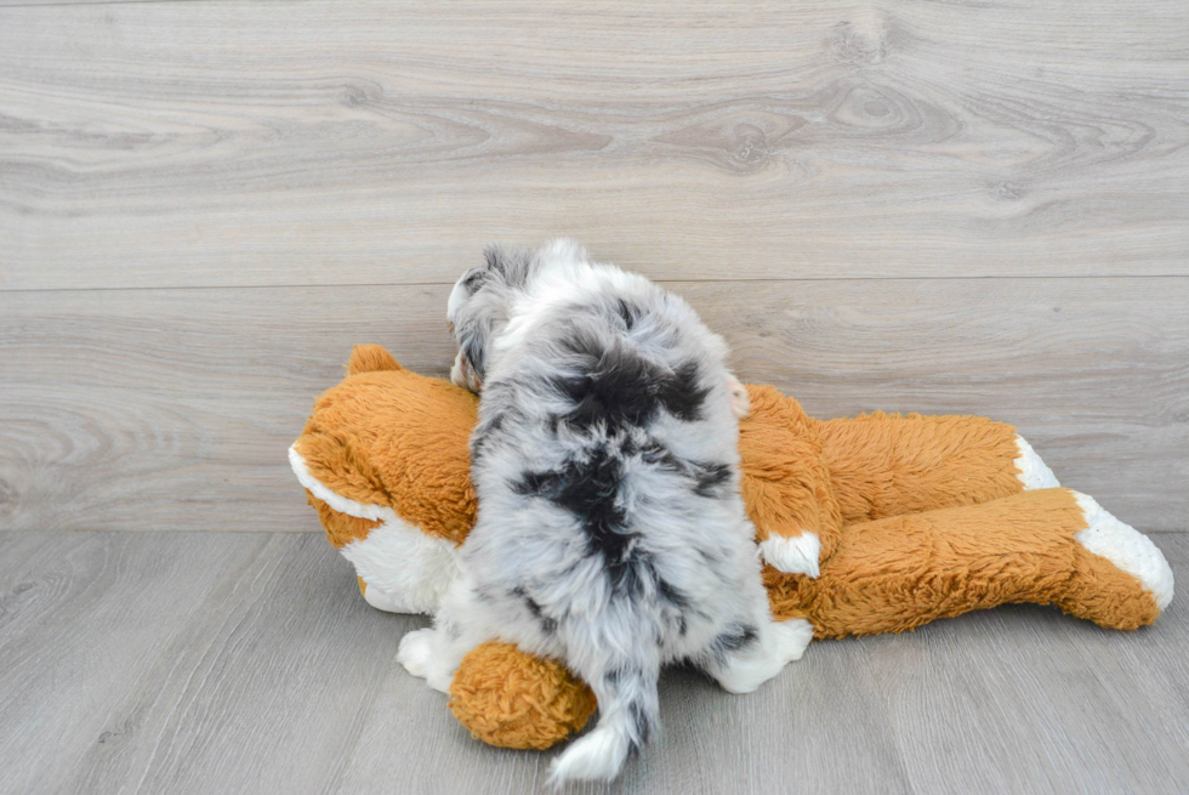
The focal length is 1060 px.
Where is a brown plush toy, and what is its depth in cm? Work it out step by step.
Position in the image: (800, 498)
Endpoints: (308, 498), (1164, 558)
Size in the image = √((1164 − 308)² + (558 − 498)²) = 858 px
Real size ≈ 58.2 cm
Depth = focal length × real size ÷ size in the image = 1060 × 58.2 ÷ 858 = 71.9 cm
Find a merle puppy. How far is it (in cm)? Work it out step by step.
Position in the image: (602, 495)
Endpoints: (558, 240), (646, 739)
Size in the image = √((646 − 558)² + (739 − 240)²) = 507 px
Real size ≈ 30.1 cm
Depth = focal length × real size ÷ size in the image = 1060 × 30.1 ÷ 507 = 62.9 cm
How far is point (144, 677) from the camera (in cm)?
73.4
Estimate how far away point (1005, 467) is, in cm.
77.8
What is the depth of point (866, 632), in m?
0.74
